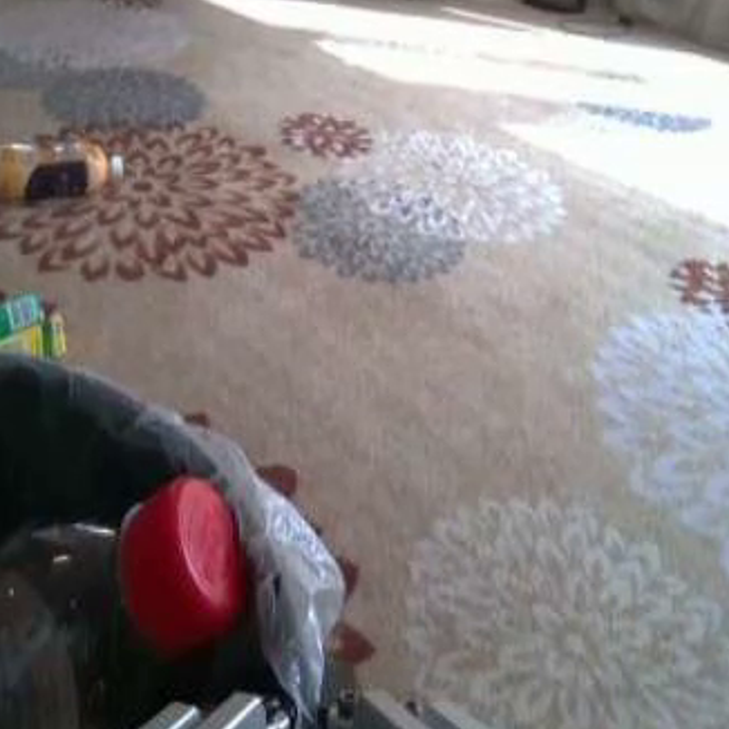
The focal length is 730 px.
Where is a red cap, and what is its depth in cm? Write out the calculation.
Pixel: (184, 557)
Opposite edges: (123, 592), (237, 539)
Size in pixels = sqrt((237 - 123)^2 + (592 - 539)^2) = 126 px
Physical size: about 2.9 cm
Depth = focal length * physical size / size in pixels = 730 * 2.9 / 126 = 16.8 cm
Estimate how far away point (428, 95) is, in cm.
176.4
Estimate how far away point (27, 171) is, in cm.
120.4
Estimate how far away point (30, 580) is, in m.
0.20
